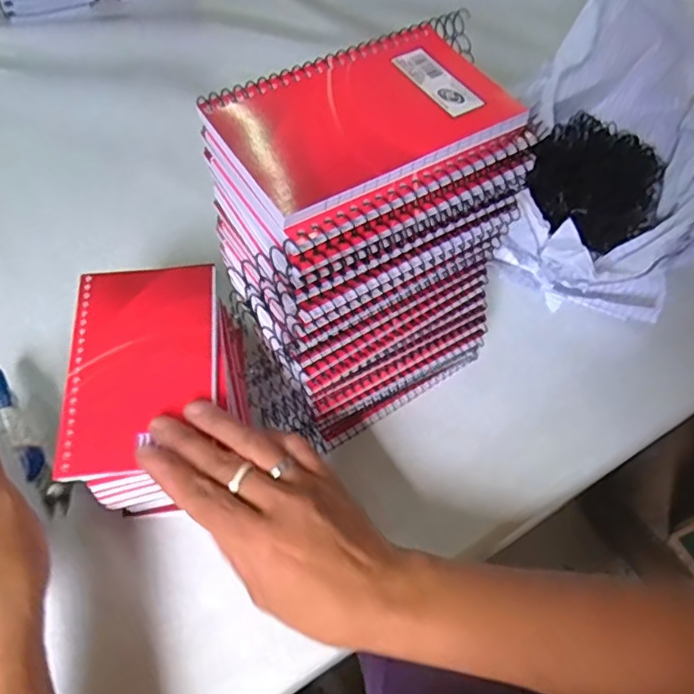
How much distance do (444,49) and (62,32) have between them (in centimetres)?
51.0

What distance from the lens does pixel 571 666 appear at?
0.931 ft

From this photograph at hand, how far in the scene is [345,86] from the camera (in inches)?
11.01

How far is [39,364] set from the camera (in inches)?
16.73

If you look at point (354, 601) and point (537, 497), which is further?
point (537, 497)

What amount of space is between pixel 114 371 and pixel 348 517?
15.4 cm

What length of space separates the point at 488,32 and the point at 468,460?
0.457 meters

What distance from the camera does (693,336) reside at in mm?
469

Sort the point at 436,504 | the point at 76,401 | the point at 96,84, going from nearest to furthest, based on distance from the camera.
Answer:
1. the point at 76,401
2. the point at 436,504
3. the point at 96,84

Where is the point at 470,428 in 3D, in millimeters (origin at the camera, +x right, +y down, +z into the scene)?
(85, 56, 413)

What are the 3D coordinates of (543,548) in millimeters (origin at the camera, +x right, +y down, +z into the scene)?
(345, 355, 1051)

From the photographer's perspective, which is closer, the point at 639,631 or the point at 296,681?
the point at 639,631

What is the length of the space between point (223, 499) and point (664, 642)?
21.7 centimetres

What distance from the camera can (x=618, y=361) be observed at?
455mm

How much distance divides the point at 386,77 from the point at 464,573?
0.247 metres

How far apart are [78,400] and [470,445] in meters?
0.248

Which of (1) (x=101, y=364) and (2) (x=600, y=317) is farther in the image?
(2) (x=600, y=317)

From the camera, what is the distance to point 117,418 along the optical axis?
323mm

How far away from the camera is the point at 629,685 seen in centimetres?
28.0

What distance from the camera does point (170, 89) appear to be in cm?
57.4

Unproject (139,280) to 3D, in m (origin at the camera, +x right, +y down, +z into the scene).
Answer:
(-0.127, -0.041, 0.367)

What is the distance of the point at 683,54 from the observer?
1.697ft

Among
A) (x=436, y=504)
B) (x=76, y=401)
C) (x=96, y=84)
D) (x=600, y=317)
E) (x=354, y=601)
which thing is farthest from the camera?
(x=96, y=84)
